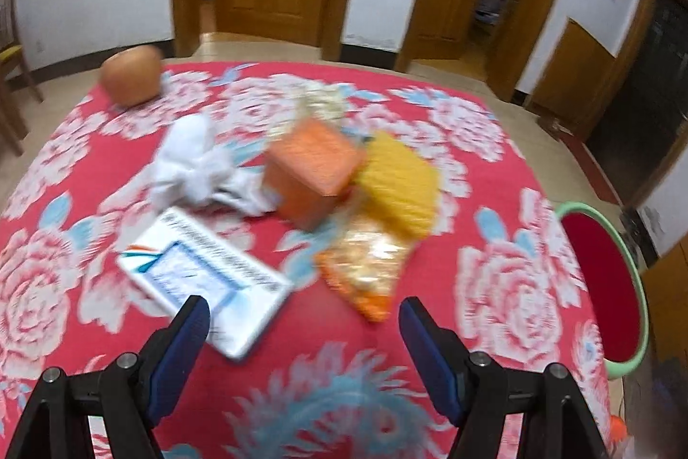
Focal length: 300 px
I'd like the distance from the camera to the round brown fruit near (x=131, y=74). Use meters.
0.222 m

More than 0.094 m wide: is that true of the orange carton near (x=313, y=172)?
no

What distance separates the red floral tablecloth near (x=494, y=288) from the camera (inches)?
7.0 in

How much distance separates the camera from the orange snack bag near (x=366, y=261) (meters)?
0.161 m

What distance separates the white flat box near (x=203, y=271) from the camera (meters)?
0.144 m

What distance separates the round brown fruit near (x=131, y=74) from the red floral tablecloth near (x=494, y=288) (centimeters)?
36.1 cm

